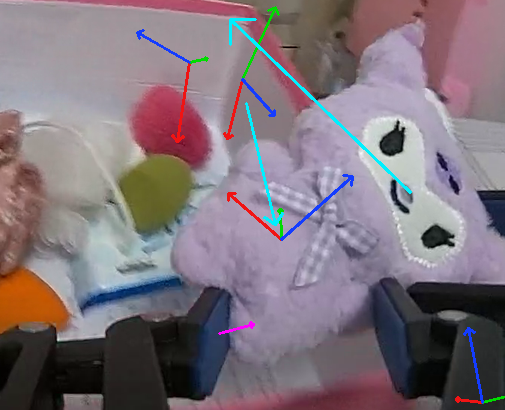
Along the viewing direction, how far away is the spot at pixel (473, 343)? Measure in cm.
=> 9.2 cm.
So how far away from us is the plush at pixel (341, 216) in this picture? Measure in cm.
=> 15.3 cm.
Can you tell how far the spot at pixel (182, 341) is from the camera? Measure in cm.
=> 11.3 cm.
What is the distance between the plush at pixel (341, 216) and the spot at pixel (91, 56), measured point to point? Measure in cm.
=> 27.9 cm.
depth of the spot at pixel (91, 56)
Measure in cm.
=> 37.2 cm.
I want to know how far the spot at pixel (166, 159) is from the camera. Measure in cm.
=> 32.8 cm.
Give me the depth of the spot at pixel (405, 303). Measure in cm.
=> 12.8 cm.
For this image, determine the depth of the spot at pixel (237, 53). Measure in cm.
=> 40.0 cm.
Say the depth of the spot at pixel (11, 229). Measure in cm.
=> 23.0 cm.
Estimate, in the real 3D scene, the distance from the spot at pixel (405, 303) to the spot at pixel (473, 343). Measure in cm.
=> 3.6 cm.
